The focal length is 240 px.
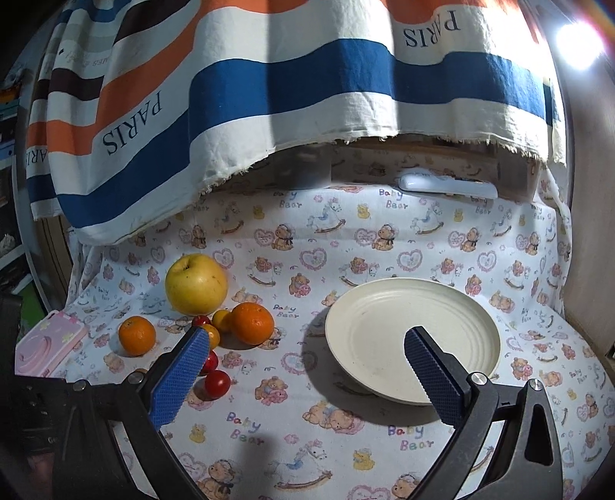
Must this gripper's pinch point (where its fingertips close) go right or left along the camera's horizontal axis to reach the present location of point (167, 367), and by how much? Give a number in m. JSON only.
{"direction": "left", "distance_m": 0.053}

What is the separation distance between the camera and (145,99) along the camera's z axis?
8.21 inches

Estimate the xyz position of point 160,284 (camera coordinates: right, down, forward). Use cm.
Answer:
(-25.7, 4.3, 35.3)

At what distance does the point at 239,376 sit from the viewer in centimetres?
20.3

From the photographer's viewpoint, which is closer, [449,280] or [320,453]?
[320,453]

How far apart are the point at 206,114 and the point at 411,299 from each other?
0.308 meters

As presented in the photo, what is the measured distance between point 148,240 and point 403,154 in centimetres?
46.7

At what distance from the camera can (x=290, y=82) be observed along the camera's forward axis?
0.658 feet

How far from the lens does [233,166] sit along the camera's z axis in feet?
0.604

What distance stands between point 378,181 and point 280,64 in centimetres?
21.9

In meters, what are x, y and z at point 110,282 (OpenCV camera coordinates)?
(-0.399, 0.047, 0.353)

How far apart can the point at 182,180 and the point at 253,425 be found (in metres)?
0.259

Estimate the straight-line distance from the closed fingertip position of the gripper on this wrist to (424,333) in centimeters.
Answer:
6.3

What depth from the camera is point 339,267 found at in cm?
31.6

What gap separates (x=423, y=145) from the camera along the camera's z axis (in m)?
0.363

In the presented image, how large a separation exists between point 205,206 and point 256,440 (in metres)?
0.290

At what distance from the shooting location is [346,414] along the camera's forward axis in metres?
0.161

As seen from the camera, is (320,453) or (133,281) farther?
(133,281)

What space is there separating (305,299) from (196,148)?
23.0 cm

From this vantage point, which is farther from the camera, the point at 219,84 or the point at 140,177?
the point at 140,177

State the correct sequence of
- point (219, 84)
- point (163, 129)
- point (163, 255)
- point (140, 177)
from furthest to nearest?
point (163, 255) > point (140, 177) > point (163, 129) > point (219, 84)

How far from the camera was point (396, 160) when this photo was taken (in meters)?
0.359

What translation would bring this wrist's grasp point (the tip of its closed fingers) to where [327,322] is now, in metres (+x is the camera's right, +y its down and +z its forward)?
(0.019, 0.027, 0.104)

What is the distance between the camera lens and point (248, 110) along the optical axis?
7.15 inches

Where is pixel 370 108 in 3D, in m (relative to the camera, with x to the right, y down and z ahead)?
(0.060, -0.143, 0.185)

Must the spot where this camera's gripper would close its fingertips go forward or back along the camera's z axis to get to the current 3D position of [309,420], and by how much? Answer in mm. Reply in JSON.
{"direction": "forward", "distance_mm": 28}

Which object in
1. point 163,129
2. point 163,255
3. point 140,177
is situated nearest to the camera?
point 163,129
